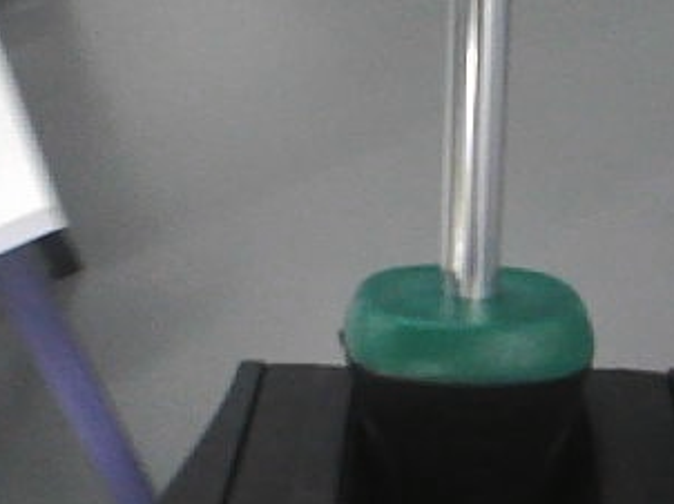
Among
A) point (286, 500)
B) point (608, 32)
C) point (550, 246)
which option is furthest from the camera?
point (608, 32)

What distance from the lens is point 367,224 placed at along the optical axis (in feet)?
5.214

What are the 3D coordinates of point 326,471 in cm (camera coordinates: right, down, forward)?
(-0.1, 1.8, 9.5)

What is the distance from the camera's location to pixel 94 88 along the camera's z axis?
182.3 cm

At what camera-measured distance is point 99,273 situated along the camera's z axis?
5.229 ft

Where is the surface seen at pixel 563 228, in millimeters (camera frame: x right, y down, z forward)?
(317, -32, 1536)

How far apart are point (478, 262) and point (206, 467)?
3.3cm

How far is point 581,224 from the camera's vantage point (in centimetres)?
153.6

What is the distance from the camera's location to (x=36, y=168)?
2.290 feet

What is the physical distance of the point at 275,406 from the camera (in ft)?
0.338

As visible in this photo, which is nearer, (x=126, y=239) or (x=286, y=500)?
(x=286, y=500)

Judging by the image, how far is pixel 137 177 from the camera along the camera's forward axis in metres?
1.693

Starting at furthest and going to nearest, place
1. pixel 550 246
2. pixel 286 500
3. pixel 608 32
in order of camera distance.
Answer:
pixel 608 32 → pixel 550 246 → pixel 286 500

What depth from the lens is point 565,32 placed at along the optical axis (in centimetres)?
177.1

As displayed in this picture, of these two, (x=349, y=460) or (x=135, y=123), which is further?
(x=135, y=123)

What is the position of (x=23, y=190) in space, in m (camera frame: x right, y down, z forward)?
(-0.182, -0.038, 0.682)

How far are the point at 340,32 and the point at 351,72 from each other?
9.8 cm

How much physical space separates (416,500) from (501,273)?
0.97 inches

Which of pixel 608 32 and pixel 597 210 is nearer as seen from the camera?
pixel 597 210

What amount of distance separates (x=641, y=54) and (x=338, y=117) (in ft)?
1.625

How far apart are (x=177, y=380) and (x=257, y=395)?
1.384m

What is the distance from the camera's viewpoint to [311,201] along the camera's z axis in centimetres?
162.4

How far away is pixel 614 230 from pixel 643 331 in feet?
0.545
